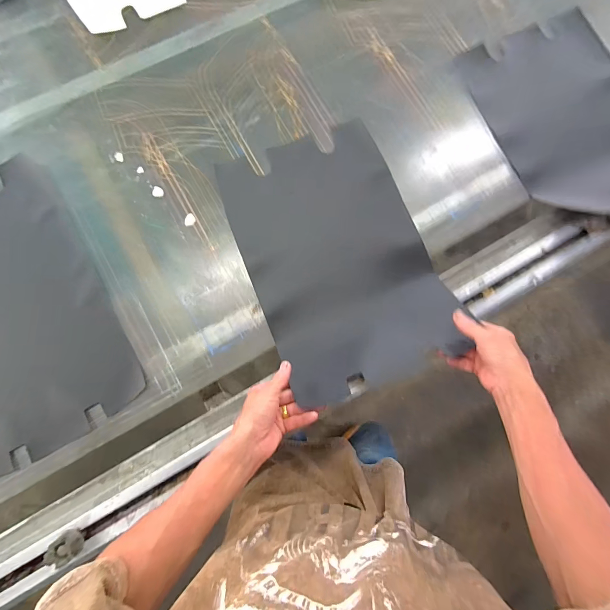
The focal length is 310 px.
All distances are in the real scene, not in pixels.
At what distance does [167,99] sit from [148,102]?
34 millimetres

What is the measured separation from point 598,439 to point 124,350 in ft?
5.431

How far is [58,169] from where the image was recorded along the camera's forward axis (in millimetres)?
561

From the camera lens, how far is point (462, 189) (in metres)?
0.578

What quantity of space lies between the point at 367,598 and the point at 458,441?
1.043m

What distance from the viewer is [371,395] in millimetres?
1214

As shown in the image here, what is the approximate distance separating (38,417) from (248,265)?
0.425 m

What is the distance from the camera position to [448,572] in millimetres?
343

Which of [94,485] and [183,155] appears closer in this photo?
[94,485]

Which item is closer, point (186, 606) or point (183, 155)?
point (186, 606)

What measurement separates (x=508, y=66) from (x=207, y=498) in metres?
0.894

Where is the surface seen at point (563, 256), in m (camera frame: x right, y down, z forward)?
(0.451, -0.085, 0.532)

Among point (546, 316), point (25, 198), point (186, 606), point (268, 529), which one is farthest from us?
point (546, 316)

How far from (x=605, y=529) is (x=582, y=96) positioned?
2.420 feet

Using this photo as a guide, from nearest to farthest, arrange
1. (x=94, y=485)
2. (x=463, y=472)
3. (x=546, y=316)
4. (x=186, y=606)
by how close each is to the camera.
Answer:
(x=186, y=606)
(x=94, y=485)
(x=463, y=472)
(x=546, y=316)

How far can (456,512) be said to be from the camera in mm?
1134

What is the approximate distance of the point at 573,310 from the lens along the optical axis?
1244 millimetres

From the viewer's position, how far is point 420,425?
3.898ft

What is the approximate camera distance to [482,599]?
0.290 m

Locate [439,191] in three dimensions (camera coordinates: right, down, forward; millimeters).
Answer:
(253, -215, 578)

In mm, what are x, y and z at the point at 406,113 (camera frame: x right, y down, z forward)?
(199, -375, 597)

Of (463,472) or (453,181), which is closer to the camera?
(453,181)

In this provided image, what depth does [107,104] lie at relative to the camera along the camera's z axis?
0.569 metres
